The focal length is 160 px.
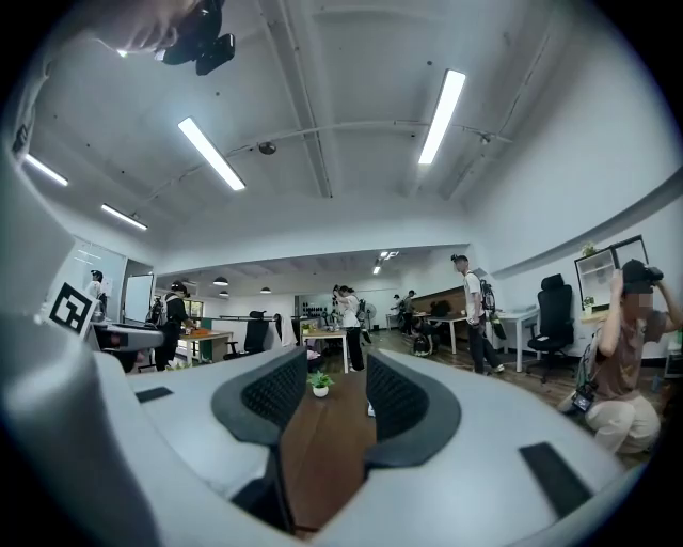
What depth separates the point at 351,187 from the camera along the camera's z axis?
3070mm

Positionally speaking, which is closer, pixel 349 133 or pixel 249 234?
pixel 349 133

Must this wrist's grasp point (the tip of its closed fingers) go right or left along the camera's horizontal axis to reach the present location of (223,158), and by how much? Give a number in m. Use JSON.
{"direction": "left", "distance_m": 1.364}

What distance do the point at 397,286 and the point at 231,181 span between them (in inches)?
205.58

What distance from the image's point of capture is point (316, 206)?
3131 millimetres

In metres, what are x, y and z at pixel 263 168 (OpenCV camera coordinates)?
(-1.394, -1.857, 2.522)

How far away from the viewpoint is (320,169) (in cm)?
248.7

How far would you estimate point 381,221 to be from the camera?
9.597 ft

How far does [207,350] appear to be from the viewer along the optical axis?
8.284 ft

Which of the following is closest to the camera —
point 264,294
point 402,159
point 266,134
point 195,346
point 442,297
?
point 266,134

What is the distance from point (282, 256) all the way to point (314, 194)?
1.463 m

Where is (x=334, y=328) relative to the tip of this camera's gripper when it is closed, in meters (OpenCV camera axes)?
(-0.079, 1.091, 2.901)

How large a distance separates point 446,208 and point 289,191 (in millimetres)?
3323

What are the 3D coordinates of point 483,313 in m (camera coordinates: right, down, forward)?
(1.951, 0.596, 1.700)

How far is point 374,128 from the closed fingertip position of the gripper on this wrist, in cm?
271.4

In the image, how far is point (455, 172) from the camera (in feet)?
7.703

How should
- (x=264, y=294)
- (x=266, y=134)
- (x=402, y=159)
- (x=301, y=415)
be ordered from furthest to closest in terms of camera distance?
1. (x=264, y=294)
2. (x=402, y=159)
3. (x=266, y=134)
4. (x=301, y=415)

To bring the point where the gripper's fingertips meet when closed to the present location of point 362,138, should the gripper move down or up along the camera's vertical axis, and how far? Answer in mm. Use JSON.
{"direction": "up", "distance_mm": 1995}

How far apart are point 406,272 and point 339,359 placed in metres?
3.585

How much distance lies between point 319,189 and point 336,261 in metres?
2.657

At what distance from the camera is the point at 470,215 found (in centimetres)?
265.1

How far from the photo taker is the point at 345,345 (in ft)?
8.426

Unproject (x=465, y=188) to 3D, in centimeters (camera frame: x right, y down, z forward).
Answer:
(248.3, -158.2, 248.4)

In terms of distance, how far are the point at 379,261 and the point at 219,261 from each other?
437.3 centimetres

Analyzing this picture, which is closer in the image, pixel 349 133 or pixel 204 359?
pixel 349 133

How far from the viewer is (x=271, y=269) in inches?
199.27

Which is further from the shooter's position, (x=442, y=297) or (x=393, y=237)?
(x=442, y=297)
